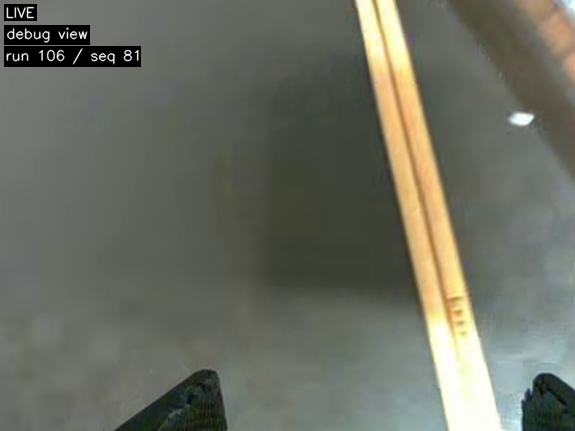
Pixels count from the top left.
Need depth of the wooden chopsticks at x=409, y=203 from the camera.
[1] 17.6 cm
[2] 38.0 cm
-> 1
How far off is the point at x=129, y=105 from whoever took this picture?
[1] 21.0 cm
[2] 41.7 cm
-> 1
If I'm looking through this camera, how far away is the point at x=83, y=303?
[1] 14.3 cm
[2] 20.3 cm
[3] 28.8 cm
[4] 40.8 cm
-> 2
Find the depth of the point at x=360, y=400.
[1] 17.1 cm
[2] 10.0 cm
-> 1
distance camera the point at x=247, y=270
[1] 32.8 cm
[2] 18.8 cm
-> 2
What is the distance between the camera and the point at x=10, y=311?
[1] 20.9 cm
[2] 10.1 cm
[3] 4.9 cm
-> 1
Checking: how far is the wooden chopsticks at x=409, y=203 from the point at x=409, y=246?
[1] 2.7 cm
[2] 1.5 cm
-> 2
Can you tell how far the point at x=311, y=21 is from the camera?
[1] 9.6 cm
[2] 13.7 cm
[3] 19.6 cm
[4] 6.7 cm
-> 3
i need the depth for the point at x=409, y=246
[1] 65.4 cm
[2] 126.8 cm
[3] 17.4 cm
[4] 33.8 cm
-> 3
